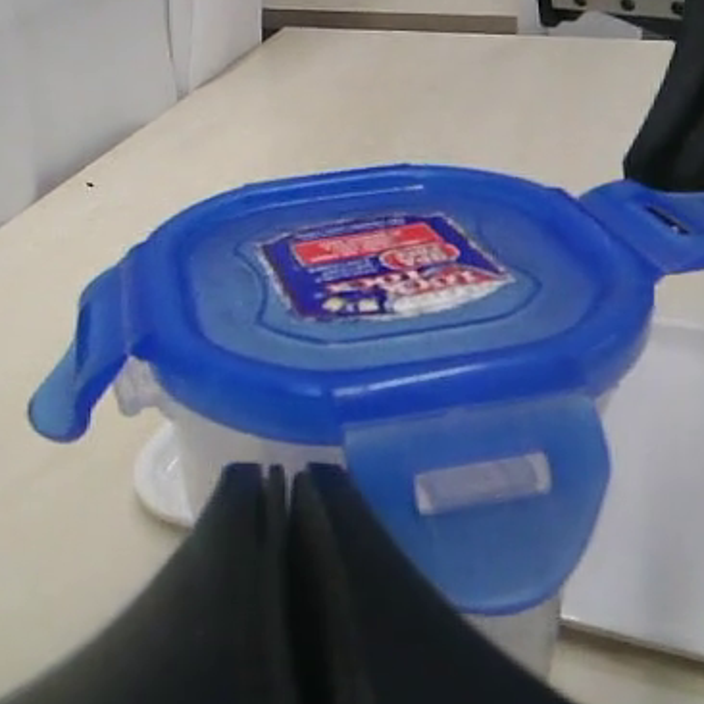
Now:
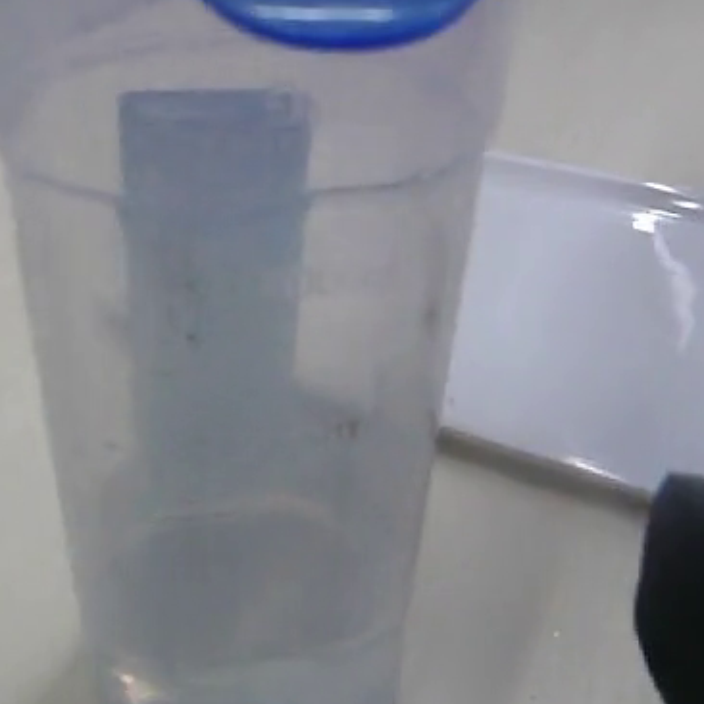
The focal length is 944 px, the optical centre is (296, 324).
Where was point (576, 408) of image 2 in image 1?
[604, 560]
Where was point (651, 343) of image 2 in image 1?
[654, 483]
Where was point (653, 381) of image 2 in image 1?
[662, 524]
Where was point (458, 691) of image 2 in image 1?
out of view
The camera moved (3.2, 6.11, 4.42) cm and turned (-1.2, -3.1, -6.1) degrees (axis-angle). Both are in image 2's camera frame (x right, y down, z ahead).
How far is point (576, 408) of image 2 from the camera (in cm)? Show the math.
Same point in image 1: (604, 560)
Lens distortion: small
Corrected for the turn = (604, 560) rotated by (1.2, 3.1, 6.1) degrees = (633, 578)
Disparity in y = 578 - 408 = 170 px
Pixels from centre = 578 - 324 = 254 px
Depth = (focal length * move down - pixels from centre * move ahead) / disparity = (944 * 6.11 - 254 * 4.42) / 170 = (5767.84 - 1122.68) / 170 = 4645.16 / 170 = 27.3 cm
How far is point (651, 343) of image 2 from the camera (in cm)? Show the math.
Same point in image 1: (654, 483)
Lens distortion: small
Corrected for the turn = (654, 483) rotated by (1.2, 3.1, 6.1) degrees = (694, 507)
Disparity in y = 507 - 343 = 164 px
Pixels from centre = 507 - 324 = 183 px
Depth = (focal length * move down - pixels from centre * move ahead) / disparity = (944 * 6.11 - 183 * 4.42) / 164 = (5767.84 - 808.86) / 164 = 4958.98 / 164 = 30.2 cm
